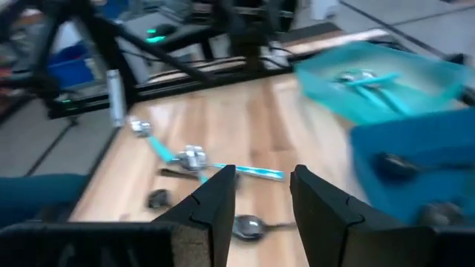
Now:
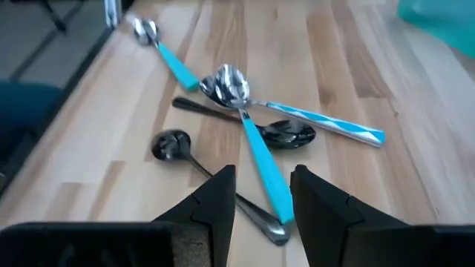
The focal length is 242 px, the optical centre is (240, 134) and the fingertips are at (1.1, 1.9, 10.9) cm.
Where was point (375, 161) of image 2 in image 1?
[278, 190]
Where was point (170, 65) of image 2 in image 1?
[156, 149]
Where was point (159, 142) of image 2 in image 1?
[150, 198]
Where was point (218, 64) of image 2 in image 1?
[186, 144]
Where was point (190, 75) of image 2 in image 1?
[170, 153]
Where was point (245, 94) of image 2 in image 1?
[202, 161]
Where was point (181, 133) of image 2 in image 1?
[165, 191]
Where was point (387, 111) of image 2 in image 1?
[289, 158]
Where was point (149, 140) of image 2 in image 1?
[144, 198]
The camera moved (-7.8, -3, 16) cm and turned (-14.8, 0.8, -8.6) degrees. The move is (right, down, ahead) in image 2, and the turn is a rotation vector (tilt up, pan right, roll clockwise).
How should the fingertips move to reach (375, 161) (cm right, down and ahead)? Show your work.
Match in image 1: (278, 190)
Lens distortion: small
With the camera's turn undone = (278, 190) rotated by (14.8, -0.8, 8.6) degrees = (270, 131)
Parallax in x = 270 − 375 = -105 px
Pixels from centre = 270 − 240 = 30 px
Depth = (focal length × move right − pixels from centre × move ahead) / parallax = (242 × (-7.8) − 30 × 16) / (-105) = (-1887.6 − 480) / (-105) = -2367.6 / (-105) = 22.5 cm
Right of the camera = (x − centre x) × depth / focal length = (375 − 240) × 22.5 / 242 = 12.6 cm
Down from the camera = (y − centre y) × depth / focal length = (161 − 134) × 22.5 / 242 = 2.5 cm
Offset = (right, down, depth) − fingertips = (12.6, 2.5, 22.5) − (1.1, 1.9, 10.9) = (11.5, 0.6, 11.6) cm
Between the fingers? no
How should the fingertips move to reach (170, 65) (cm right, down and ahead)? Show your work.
Match in image 1: (156, 149)
Lens distortion: small
With the camera's turn undone = (156, 149) rotated by (14.8, -0.8, 8.6) degrees = (154, 72)
Parallax in x = 154 − 170 = -16 px
Pixels from centre = 154 − 240 = -86 px
Depth = (focal length × move right − pixels from centre × move ahead) / parallax = (242 × (-7.8) − (-86) × 16) / (-16) = (-1887.6 − (-1376)) / (-16) = -511.6 / (-16) = 32.0 cm
Right of the camera = (x − centre x) × depth / focal length = (170 − 240) × 32.0 / 242 = -9.3 cm
Down from the camera = (y − centre y) × depth / focal length = (65 − 134) × 32.0 / 242 = -9.1 cm
Offset = (right, down, depth) − fingertips = (-9.3, -9.1, 32.0) − (1.1, 1.9, 10.9) = (-10.4, -11.0, 21.1) cm
Between the fingers? no
